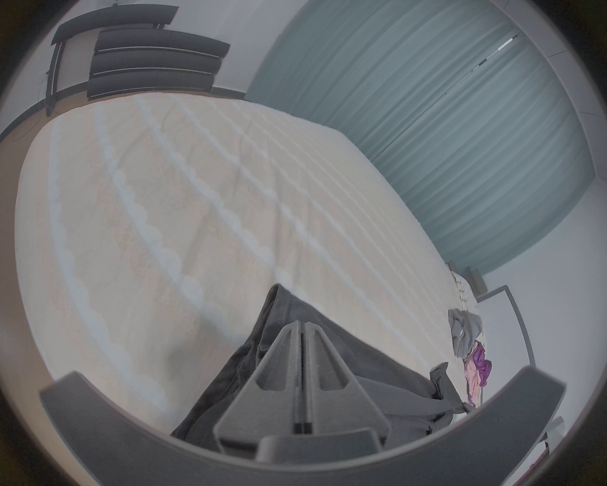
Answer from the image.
depth to pixel (x=372, y=326) = 8.5 inches
depth to pixel (x=410, y=132) = 40.9 inches
depth to pixel (x=310, y=214) = 10.1 inches
depth to pixel (x=313, y=296) = 7.1 inches
